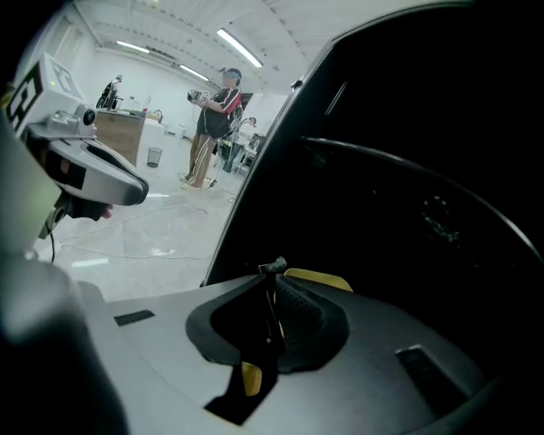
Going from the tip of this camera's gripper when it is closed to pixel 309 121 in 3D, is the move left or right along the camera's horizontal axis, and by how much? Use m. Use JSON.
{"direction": "right", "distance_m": 0.047}

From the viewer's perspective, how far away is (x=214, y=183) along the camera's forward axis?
2203 millimetres

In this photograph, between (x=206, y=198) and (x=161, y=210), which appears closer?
(x=161, y=210)

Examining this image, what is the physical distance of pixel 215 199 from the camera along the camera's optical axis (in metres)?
1.802

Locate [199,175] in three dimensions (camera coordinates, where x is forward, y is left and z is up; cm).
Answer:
(167.9, 104.6, 56.3)

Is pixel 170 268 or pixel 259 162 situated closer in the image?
pixel 259 162

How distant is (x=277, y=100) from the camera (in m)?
3.134

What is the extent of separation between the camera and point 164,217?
3.310 ft

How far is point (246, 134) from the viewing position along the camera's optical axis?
3.142m

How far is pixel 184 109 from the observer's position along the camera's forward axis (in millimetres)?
3563

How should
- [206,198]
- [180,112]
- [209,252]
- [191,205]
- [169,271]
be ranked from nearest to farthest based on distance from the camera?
[169,271]
[209,252]
[191,205]
[206,198]
[180,112]

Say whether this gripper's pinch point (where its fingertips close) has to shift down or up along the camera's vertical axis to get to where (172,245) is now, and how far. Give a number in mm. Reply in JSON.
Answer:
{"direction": "down", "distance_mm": 190}

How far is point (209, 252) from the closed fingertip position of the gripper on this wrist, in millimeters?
1070

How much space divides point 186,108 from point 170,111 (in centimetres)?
64.3

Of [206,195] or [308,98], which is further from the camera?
[206,195]

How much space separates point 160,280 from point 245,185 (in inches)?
36.26

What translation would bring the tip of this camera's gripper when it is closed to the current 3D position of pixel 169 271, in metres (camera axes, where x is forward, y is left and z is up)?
(0.581, 0.676, -0.330)

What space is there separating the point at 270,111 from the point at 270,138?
4480 millimetres

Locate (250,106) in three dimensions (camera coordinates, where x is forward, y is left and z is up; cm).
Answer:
(324.0, 65.6, 330.0)

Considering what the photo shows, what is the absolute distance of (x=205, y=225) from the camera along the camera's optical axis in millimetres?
1251

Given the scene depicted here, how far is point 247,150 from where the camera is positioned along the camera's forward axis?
3161 mm

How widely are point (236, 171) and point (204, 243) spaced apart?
2912 mm

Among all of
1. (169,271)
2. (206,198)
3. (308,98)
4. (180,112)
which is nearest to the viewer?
(308,98)

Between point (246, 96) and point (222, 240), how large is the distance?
496.7 centimetres

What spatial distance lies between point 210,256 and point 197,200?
87.5 cm

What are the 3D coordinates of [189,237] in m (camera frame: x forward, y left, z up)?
(1.011, 0.725, -0.203)

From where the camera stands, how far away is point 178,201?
4.259 feet
